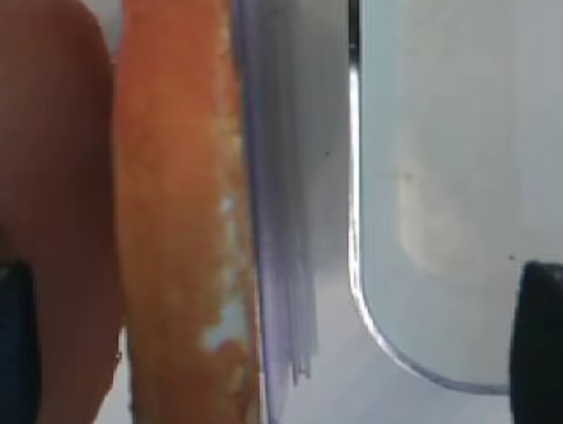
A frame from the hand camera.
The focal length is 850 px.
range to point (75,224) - 156mm.
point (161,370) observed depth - 111mm.
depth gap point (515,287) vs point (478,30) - 29mm.
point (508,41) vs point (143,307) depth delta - 73mm.
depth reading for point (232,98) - 109mm.
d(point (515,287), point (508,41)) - 62mm.
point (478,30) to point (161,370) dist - 108mm.
